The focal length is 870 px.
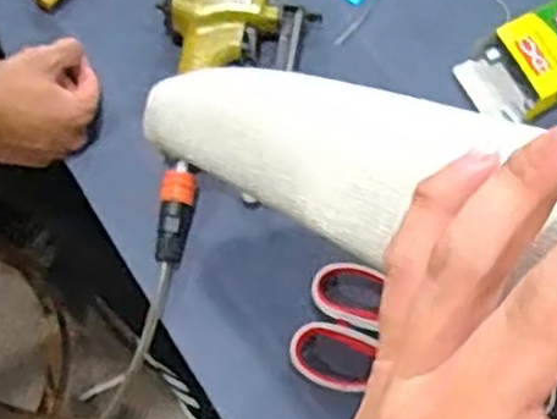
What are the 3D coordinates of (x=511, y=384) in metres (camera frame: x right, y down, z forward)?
(0.053, 0.040, 0.194)

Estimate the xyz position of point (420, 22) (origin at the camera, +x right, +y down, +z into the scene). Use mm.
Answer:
(130, -170, 780)

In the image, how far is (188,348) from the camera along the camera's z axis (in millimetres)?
737

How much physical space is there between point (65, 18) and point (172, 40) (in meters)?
0.10

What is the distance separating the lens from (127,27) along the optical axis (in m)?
0.81

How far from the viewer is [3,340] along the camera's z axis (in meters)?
1.52

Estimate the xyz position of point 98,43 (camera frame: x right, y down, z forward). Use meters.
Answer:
(-0.162, -0.152, 0.816)

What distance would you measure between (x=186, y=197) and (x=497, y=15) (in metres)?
0.32

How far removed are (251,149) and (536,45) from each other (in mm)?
410

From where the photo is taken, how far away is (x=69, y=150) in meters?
0.77

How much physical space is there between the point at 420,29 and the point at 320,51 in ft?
0.31

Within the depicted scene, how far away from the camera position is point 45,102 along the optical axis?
74.7 cm

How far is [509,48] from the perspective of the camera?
73.8 cm

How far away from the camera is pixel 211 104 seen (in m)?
0.47

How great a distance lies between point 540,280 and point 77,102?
624 mm

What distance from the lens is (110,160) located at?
787 millimetres

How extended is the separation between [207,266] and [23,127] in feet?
0.63

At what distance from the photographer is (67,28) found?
823 mm
